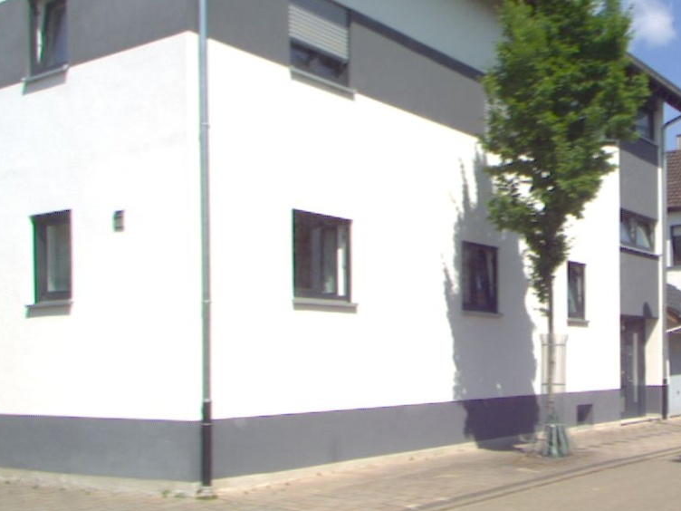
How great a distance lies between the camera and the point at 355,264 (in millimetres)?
12724

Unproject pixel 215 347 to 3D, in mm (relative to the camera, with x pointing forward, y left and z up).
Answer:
(10688, 1410, -1038)

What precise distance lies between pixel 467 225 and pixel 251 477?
5822 millimetres

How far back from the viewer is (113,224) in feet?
38.5

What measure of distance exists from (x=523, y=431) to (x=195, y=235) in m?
7.66

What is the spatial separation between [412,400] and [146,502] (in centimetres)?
454

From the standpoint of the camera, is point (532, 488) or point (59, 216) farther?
point (59, 216)

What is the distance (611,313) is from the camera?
736 inches

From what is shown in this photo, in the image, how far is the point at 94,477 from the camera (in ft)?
38.3

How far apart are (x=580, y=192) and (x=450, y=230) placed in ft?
9.23

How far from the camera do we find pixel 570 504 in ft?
30.0

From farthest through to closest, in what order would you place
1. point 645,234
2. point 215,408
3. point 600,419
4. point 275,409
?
point 645,234 → point 600,419 → point 275,409 → point 215,408

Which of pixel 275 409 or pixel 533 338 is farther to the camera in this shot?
pixel 533 338

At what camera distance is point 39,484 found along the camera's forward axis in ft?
40.5

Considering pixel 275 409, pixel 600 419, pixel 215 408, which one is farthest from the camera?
pixel 600 419

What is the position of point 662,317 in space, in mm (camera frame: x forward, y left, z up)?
(20821, -7833, -1381)

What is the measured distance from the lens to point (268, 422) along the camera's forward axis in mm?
11262

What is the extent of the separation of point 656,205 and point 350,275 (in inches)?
438

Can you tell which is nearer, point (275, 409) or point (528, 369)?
point (275, 409)

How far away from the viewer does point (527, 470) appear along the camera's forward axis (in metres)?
11.9

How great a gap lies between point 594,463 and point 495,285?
4.00 m

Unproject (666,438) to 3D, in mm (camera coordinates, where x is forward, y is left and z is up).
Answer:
(15933, -6170, -3306)

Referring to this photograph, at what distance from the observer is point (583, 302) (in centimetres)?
1792
